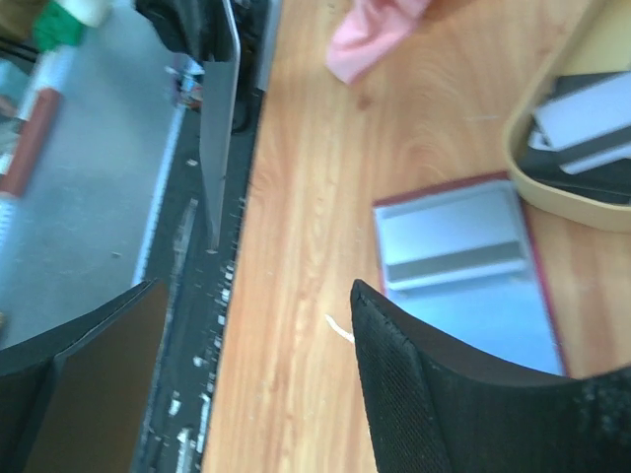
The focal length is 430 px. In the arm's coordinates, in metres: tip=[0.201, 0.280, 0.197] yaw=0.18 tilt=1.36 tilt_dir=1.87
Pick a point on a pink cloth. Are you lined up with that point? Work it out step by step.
Pink cloth: at (380, 22)
Spot straight below the gripper: (389, 367)
Offset right in the picture ≈ 0.036 m (as if seen from straight overhead; perspective puts the point's pixel left of the landing spot)
Offset up in the picture ≈ 0.305 m
Picture right, in the arm's axes = (cos(yaw), sin(yaw)) = (cos(0.18), sin(0.18)) = (0.984, 0.179)
Picture up, in the arm's axes = (-sin(yaw), cos(yaw)) = (-0.179, 0.984)
Move = offset right × picture right + offset up × picture up = 0.036 × (0.984, 0.179) + 0.305 × (-0.179, 0.984) = (-0.019, 0.307) m
Target = tip + move = (0.201, 0.280) + (-0.019, 0.307) = (0.182, 0.587) m
Length of the move = √((-0.019)² + 0.307²) = 0.308 m
Lined up (within 0.02 m)? 0.308 ≥ 0.02, so no
